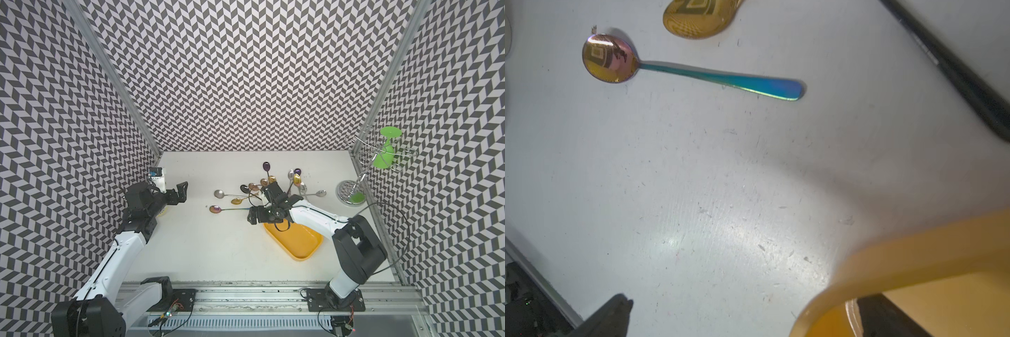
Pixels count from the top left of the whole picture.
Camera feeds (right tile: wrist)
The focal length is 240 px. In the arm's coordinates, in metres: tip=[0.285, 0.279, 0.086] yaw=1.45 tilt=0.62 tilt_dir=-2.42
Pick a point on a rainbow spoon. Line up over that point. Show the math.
Rainbow spoon: at (688, 71)
Going straight down, the gripper lands at: (785, 238)
Error right in the image ≈ -0.075 m
Error up in the image ≈ 0.113 m
Image right, in the arm's axes = (cos(yaw), sin(yaw)) = (cos(1.45), sin(1.45)) = (0.121, 0.993)
Image up, in the arm's axes = (-sin(yaw), cos(yaw)) = (-0.993, 0.121)
Move = error right × image right + error up × image up = -0.075 × (0.121, 0.993) + 0.113 × (-0.993, 0.121) = (-0.121, -0.061) m
Goal = tip + move = (0.285, 0.279) + (-0.121, -0.061) = (0.164, 0.218) m
Distance to move = √((-0.121)² + (-0.061)²) = 0.136 m
Lined up to begin with (within 0.02 m)? 0.136 ≥ 0.02, so no
